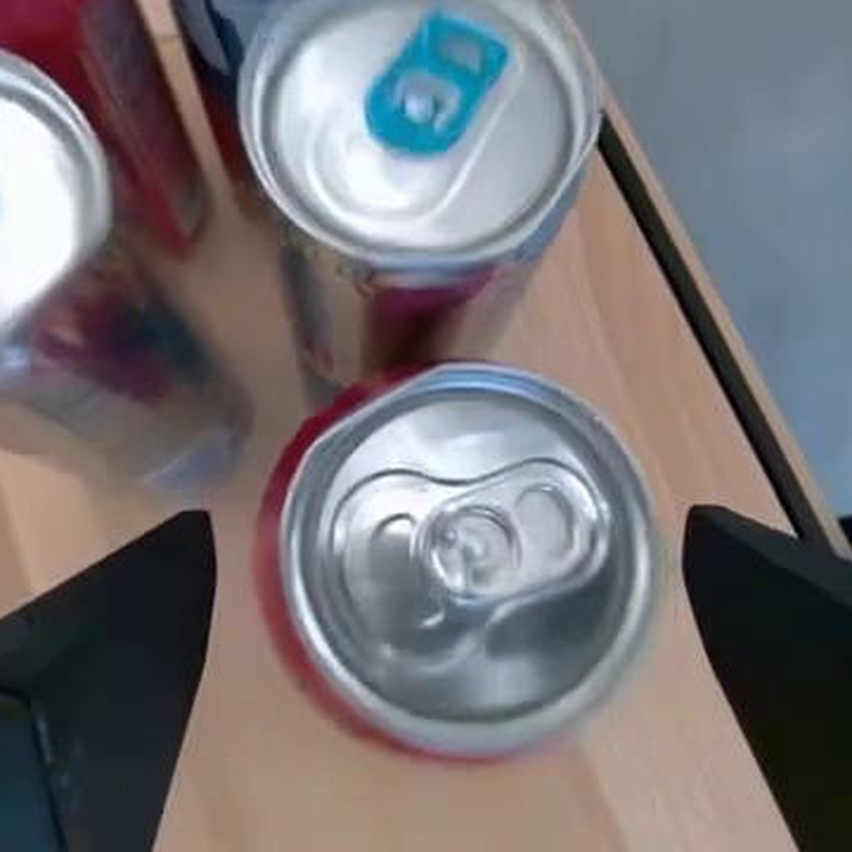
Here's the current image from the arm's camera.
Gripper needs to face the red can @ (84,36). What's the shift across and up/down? Left 6.7 centimeters, up 7.5 centimeters.
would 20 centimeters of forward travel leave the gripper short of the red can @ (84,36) Nope.
